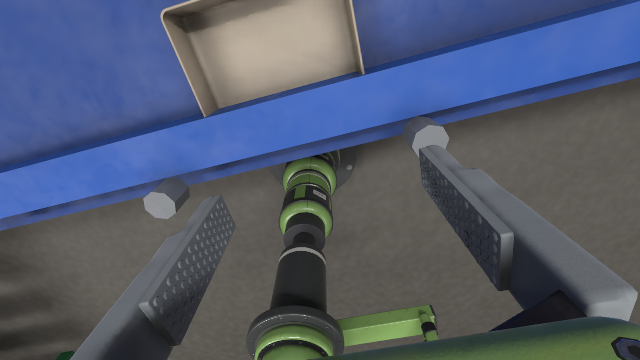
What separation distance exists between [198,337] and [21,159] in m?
1.940

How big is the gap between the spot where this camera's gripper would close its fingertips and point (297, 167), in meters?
0.838

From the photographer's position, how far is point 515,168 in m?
1.344

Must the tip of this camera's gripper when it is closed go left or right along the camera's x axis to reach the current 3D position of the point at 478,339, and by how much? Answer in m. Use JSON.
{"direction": "right", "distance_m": 0.024}

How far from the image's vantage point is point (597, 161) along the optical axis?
4.348ft

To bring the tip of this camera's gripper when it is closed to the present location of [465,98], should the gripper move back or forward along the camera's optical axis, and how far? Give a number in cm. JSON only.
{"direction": "forward", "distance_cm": 16.8}

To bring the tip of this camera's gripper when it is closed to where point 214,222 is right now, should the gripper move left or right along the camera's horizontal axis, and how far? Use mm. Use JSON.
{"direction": "left", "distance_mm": 52}

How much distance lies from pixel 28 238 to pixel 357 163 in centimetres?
189.1

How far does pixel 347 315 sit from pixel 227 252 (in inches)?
35.31

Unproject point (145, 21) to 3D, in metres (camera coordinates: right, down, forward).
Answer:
(-0.213, -0.193, 0.334)

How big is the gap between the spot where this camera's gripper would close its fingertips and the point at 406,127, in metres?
0.215

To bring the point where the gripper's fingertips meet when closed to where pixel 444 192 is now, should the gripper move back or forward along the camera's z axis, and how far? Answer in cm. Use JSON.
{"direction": "back", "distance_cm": 3.7}

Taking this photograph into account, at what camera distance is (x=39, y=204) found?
0.380 meters

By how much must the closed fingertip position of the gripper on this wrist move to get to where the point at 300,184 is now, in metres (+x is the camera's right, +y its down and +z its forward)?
(-0.061, 0.008, 0.708)

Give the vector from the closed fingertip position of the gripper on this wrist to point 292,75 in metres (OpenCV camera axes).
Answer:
(-0.036, -0.142, 0.212)

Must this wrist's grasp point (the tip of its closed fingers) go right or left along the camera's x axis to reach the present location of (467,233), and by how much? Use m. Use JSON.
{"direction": "right", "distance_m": 0.051}

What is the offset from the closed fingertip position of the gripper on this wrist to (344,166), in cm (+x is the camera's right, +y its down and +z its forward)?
(11.5, -6.9, 114.7)

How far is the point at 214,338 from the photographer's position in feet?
6.349

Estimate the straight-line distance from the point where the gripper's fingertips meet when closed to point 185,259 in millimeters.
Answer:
71

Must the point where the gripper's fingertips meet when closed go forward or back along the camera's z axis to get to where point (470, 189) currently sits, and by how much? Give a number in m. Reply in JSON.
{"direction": "back", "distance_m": 0.052}
